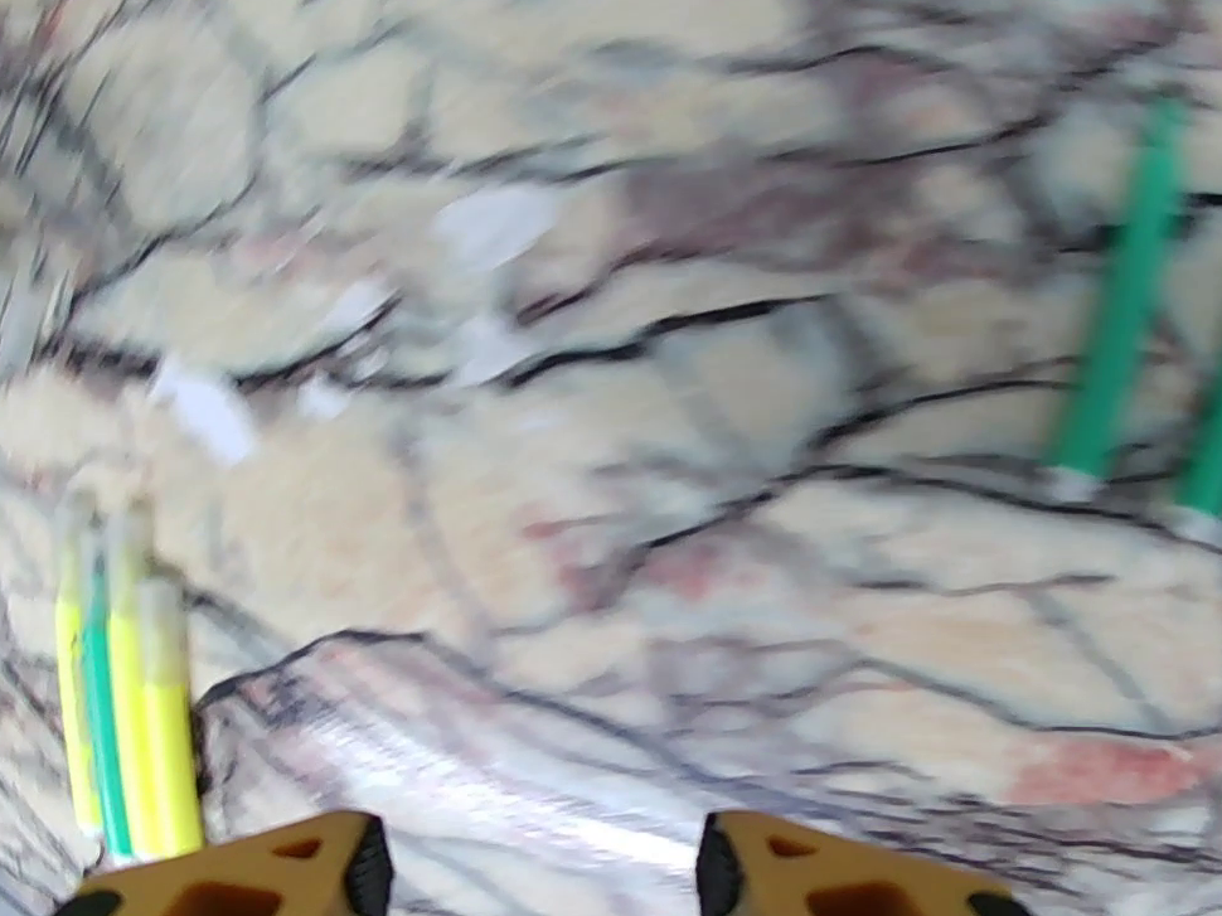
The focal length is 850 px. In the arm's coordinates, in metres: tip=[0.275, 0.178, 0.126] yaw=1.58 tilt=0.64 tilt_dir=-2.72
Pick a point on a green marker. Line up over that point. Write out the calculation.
Green marker: at (1085, 441)
Spot straight below the gripper: (700, 605)
Error right in the picture ≈ 0.100 m
Error up in the picture ≈ 0.039 m
Picture right, in the arm's axes = (cos(yaw), sin(yaw)) = (cos(1.58), sin(1.58)) = (-0.009, 1.000)
Picture up, in the arm's axes = (-sin(yaw), cos(yaw)) = (-1.000, -0.009)
Move = error right × picture right + error up × picture up = 0.100 × (-0.009, 1.000) + 0.039 × (-1.000, -0.009) = (-0.040, 0.100) m
New position = tip + move = (0.275, 0.178) + (-0.040, 0.100) = (0.235, 0.278) m
Distance to move = √((-0.040)² + 0.100²) = 0.108 m
Already lined up (within 0.02 m)? 0.108 ≥ 0.02, so no
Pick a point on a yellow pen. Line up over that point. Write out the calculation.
Yellow pen: at (166, 670)
Spot straight below the gripper: (700, 605)
Error right in the picture ≈ -0.173 m
Error up in the picture ≈ -0.035 m
Picture right, in the arm's axes = (cos(yaw), sin(yaw)) = (cos(1.58), sin(1.58)) = (-0.009, 1.000)
Picture up, in the arm's axes = (-sin(yaw), cos(yaw)) = (-1.000, -0.009)
Move = error right × picture right + error up × picture up = -0.173 × (-0.009, 1.000) + (-0.035) × (-1.000, -0.009) = (0.037, -0.173) m
New position = tip + move = (0.275, 0.178) + (0.037, -0.173) = (0.312, 0.005) m
Distance to move = √(0.037² + (-0.173)²) = 0.177 m
Already lined up (within 0.02 m)? 0.177 ≥ 0.02, so no
